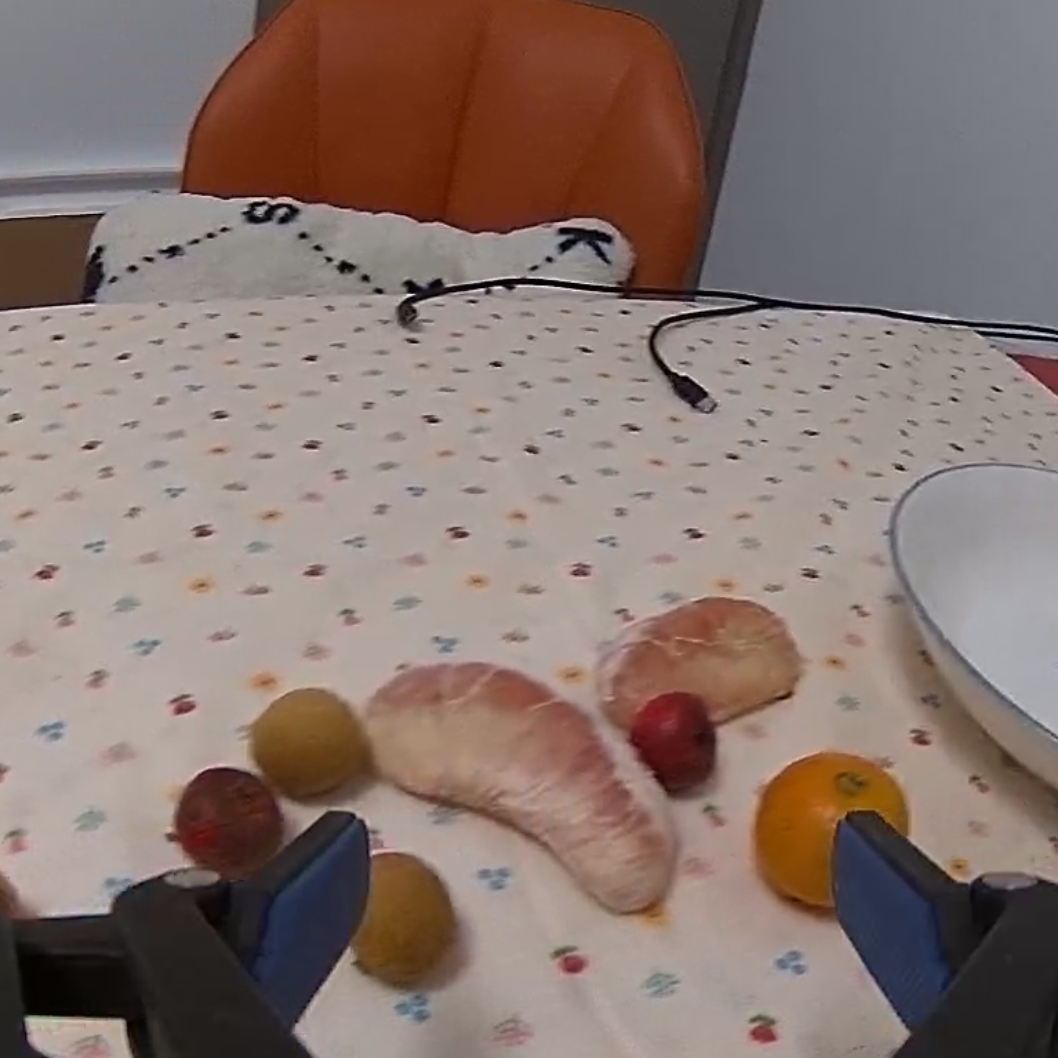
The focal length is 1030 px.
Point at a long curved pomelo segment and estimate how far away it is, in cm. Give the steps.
Position in the image: (526, 777)
Edges: (382, 684), (677, 855)
Span in pixels = √((677 − 382)² + (855 − 684)²) = 341 px
Physical span ≈ 8.8 cm
Distance from the camera = focal length × physical span ÷ span in pixels = 1030 × 8.8 ÷ 341 = 26.6 cm
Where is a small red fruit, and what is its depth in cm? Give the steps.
Position in the image: (675, 740)
Edges: (658, 695), (693, 791)
Span in pixels = √((693 − 658)² + (791 − 695)²) = 102 px
Physical span ≈ 2.7 cm
Distance from the camera = focal length × physical span ÷ span in pixels = 1030 × 2.7 ÷ 102 = 27.3 cm
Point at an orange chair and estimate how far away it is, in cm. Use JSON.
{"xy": [450, 123], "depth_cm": 90.5}
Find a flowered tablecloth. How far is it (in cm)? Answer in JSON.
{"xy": [62, 493], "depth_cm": 33.4}
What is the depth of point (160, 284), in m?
0.767
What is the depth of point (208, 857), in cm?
21.1
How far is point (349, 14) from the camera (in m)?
0.851
